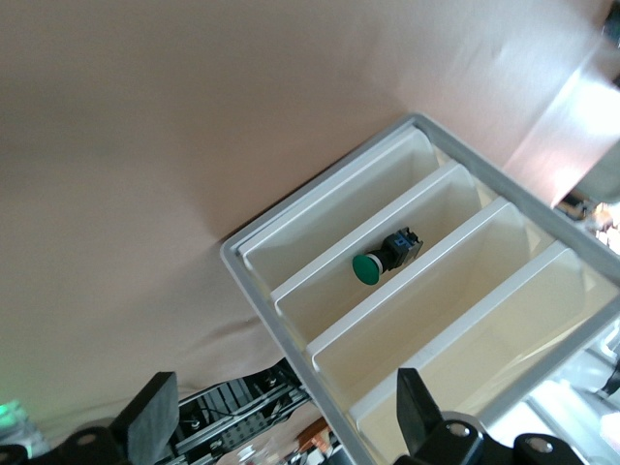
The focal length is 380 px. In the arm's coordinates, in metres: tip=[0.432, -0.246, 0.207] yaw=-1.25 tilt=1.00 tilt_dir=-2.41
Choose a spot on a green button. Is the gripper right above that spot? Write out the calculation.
Green button: pixel (364, 266)
Going straight down, the gripper lands at: (138, 118)
Offset right in the image ~ 0.151 m
Offset up in the image ~ -0.208 m
Image right, in the arm's axes = (cos(yaw), sin(yaw)) = (cos(-1.25), sin(-1.25)) = (0.315, -0.949)
Image up, in the arm's axes = (-sin(yaw), cos(yaw)) = (0.949, 0.315)
Move = offset right * image right + offset up * image up = 0.151 * (0.315, -0.949) + (-0.208) * (0.949, 0.315) = (-0.150, -0.209) m
Target = tip + move = (0.432, -0.246) + (-0.150, -0.209) = (0.282, -0.455) m
Length of the move = sqrt((-0.150)**2 + (-0.209)**2) = 0.257 m
Lined up (within 0.02 m)? 0.257 >= 0.02, so no
